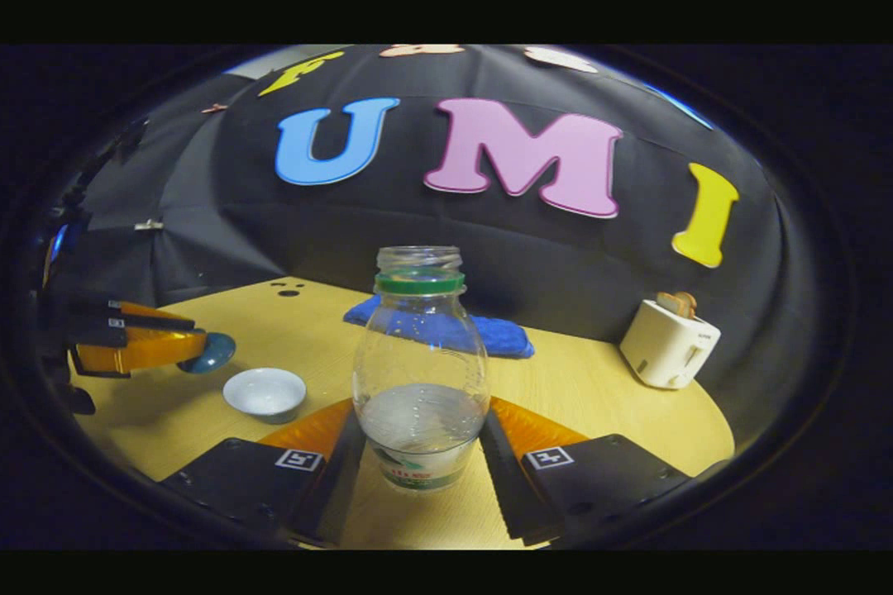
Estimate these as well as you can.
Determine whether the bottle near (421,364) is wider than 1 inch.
yes
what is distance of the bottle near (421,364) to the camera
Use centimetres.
9.3 centimetres
